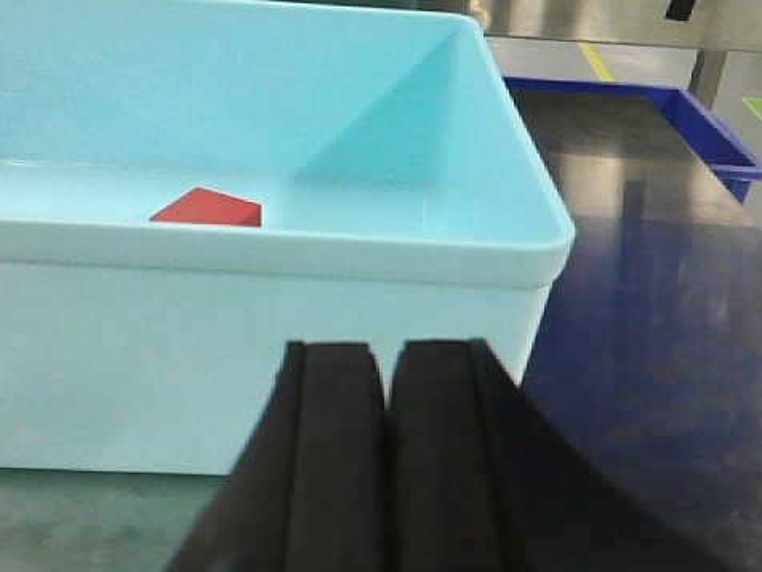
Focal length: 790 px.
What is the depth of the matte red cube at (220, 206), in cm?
33.1
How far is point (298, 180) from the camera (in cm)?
45.0
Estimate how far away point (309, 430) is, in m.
0.091
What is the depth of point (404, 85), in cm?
43.2
